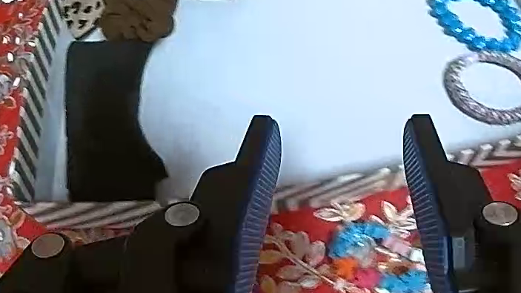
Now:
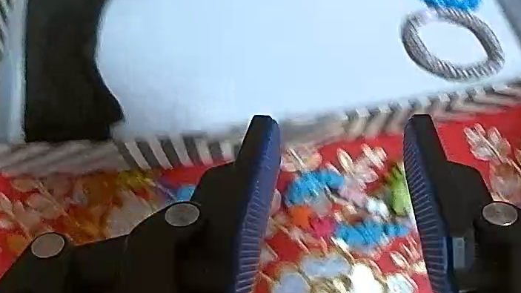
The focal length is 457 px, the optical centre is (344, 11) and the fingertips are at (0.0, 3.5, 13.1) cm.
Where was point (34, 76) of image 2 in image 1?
[76, 134]
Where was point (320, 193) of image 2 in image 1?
[364, 244]
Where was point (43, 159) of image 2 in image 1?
[88, 216]
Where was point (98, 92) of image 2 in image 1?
[141, 150]
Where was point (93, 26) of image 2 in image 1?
[135, 83]
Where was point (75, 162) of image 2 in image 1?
[120, 219]
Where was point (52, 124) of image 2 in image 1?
[97, 183]
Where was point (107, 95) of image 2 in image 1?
[151, 152]
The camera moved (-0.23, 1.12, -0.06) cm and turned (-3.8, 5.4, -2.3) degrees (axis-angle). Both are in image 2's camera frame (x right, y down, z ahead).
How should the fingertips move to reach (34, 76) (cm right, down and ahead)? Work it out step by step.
In image 1: (76, 134)
Lens distortion: too large to triangulate
Estimated depth ≈ 17.9 cm
Right of the camera ≈ -14.7 cm
Down from the camera ≈ 3.1 cm
Offset = (right, down, depth) - fingertips = (-14.7, 3.1, 17.9) - (0.0, 3.5, 13.1) = (-14.7, -0.4, 4.8) cm
Between the fingers? no
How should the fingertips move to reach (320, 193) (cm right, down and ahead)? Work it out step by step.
In image 1: (364, 244)
Lens distortion: too large to triangulate
Estimated depth ≈ 20.8 cm
Right of the camera ≈ -1.1 cm
Down from the camera ≈ 8.8 cm
Offset = (right, down, depth) - fingertips = (-1.1, 8.8, 20.8) - (0.0, 3.5, 13.1) = (-1.1, 5.3, 7.7) cm
Between the fingers? no
